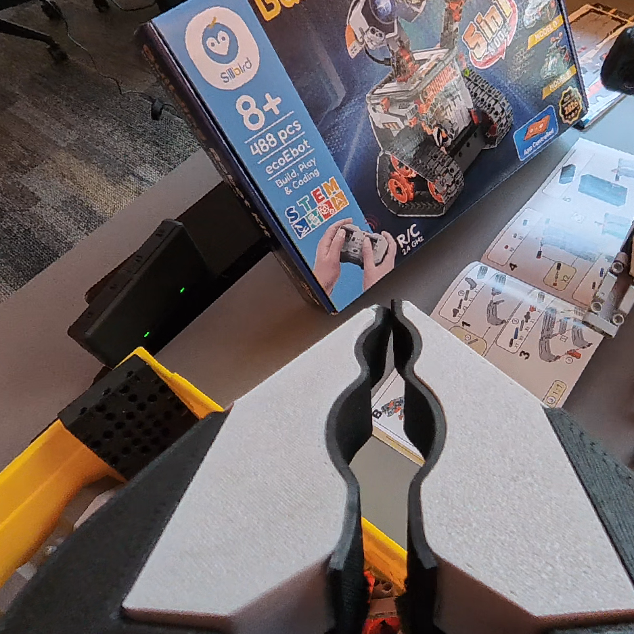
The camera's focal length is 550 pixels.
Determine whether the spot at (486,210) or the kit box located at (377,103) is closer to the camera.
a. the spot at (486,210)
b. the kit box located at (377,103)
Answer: b
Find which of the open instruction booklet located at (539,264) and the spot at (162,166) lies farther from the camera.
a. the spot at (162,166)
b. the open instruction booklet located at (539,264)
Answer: a
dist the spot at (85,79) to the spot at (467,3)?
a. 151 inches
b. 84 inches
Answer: b
